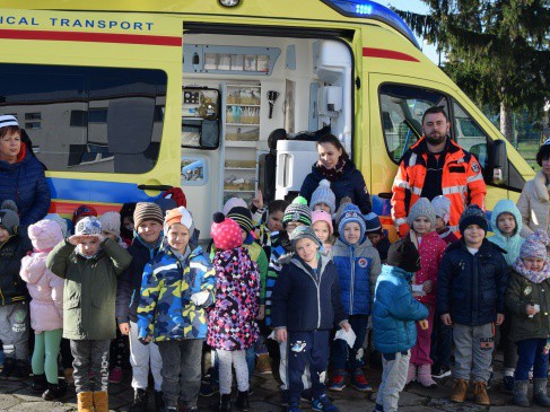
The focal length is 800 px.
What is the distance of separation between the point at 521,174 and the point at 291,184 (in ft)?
6.34

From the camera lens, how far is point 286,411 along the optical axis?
206 inches

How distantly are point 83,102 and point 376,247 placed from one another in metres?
2.53

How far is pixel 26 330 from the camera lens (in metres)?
5.78

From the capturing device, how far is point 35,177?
5829mm

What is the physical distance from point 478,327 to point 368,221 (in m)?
1.10

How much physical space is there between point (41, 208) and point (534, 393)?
3800mm

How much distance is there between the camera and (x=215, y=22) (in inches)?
249

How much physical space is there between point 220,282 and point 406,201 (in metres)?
1.90

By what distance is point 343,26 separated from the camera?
21.6 feet

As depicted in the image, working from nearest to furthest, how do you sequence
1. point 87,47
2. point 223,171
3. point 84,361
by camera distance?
point 84,361
point 87,47
point 223,171

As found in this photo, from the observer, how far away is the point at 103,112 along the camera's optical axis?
20.1 feet

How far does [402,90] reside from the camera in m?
6.75

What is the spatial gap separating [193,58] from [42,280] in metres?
3.94

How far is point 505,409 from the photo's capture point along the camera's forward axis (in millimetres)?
5510

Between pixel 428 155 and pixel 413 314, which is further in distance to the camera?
pixel 428 155

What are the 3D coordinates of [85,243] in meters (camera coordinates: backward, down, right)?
(-4.98, 0.24, -1.20)

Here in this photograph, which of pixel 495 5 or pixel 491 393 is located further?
pixel 495 5

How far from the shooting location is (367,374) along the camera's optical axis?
6.28 m

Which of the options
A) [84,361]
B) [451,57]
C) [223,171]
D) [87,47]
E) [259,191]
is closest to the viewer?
[84,361]

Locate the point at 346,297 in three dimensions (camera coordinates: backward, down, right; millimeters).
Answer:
(-5806, 664, 515)

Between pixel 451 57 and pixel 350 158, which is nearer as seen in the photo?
pixel 350 158

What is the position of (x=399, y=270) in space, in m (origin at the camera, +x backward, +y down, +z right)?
(-5.17, 0.41, 0.80)
